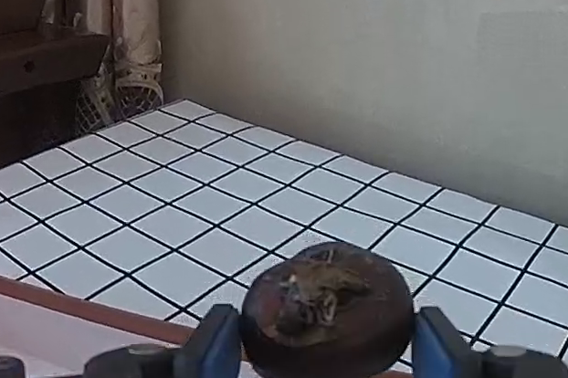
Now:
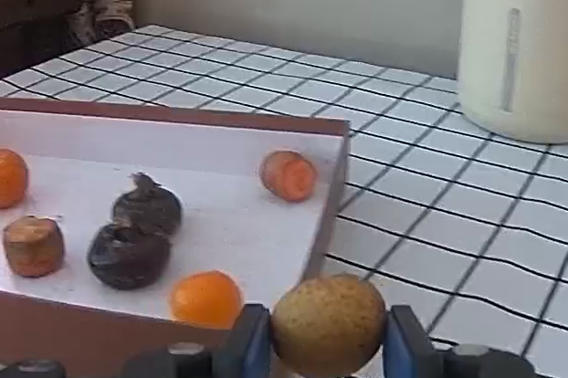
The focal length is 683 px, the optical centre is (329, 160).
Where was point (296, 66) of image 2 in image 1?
[376, 195]
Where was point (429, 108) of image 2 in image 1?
[564, 291]
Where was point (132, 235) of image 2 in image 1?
out of view
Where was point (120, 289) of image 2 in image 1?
out of view
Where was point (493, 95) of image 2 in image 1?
out of view
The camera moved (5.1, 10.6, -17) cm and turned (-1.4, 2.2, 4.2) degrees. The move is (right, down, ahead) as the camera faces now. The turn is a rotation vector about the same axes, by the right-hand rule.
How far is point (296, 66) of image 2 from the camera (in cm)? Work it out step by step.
Same point in image 1: (376, 195)
Lens distortion: small
With the camera's turn undone = (376, 195) rotated by (1.4, -2.2, -4.2) degrees = (352, 176)
Disparity in y = 176 - 66 = 110 px
Pixels from centre = 176 - 160 = 16 px
Depth = (focal length · move down - pixels from centre · move ahead) / disparity = (683 · 10.6 - 16 · (-17)) / 110 = (7239.8 - (-272)) / 110 = 7511.8 / 110 = 68.3 cm
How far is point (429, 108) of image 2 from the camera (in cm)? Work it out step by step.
Same point in image 1: (564, 291)
Lens distortion: too large to triangulate
Estimated depth ≈ 58.4 cm
